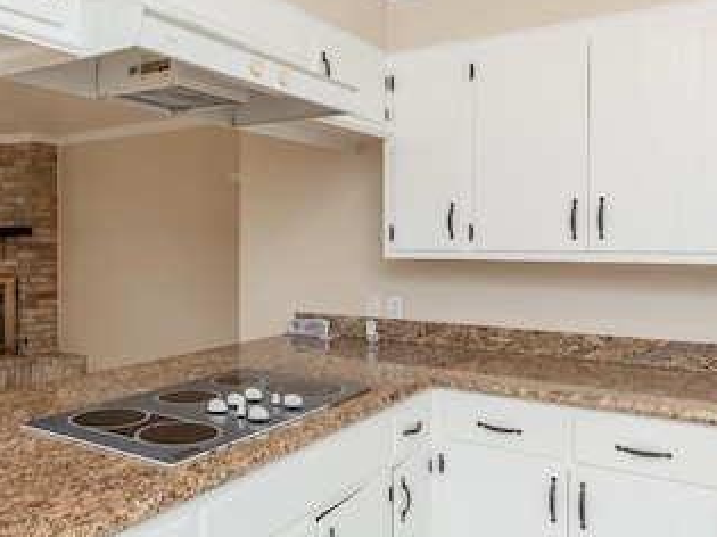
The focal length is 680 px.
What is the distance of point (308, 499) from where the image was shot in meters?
1.76

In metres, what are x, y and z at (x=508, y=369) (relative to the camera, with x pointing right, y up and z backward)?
(0.54, -0.38, -2.64)

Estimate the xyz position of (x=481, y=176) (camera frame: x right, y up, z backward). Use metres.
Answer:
(0.47, 0.37, -2.80)

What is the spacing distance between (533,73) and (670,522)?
1620 millimetres

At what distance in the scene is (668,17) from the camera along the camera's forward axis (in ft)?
8.27

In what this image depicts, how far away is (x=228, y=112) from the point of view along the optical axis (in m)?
2.29

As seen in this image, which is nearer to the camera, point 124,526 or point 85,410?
point 124,526

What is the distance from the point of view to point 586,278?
2931 millimetres

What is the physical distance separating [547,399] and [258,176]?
1.98m

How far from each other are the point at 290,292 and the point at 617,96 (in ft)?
5.82

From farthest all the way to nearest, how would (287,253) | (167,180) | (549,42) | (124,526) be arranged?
(167,180), (287,253), (549,42), (124,526)

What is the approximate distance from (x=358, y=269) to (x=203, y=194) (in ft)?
9.22

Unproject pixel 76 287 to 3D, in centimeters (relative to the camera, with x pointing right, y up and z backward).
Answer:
(-294, -20, -668)

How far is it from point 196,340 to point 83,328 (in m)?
1.60

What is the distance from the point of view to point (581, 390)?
7.51 feet

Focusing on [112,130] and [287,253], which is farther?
[112,130]

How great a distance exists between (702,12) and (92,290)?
225 inches

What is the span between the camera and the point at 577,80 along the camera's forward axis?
104 inches

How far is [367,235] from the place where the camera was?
10.9 ft

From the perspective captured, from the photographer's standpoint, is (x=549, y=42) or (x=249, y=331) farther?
(x=249, y=331)

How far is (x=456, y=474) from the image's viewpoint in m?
2.45

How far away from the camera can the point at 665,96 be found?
2522 mm

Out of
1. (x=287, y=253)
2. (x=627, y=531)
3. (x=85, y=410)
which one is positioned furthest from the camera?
(x=287, y=253)
